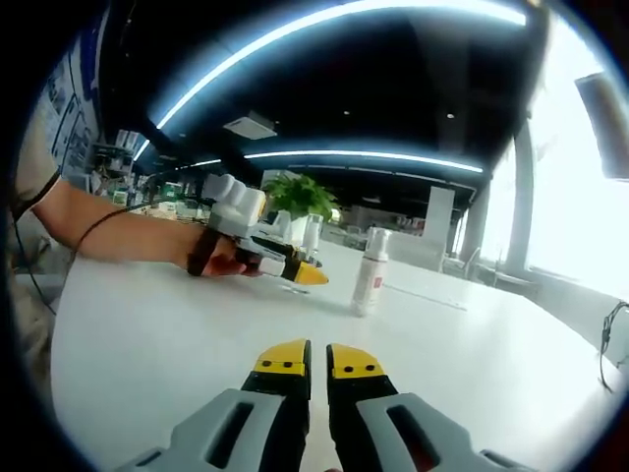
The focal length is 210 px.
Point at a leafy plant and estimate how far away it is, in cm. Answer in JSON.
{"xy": [300, 195], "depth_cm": 89.6}
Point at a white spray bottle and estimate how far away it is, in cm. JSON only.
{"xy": [368, 271], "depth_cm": 26.9}
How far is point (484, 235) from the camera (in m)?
3.106
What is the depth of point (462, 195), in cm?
453.2
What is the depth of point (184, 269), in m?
0.269
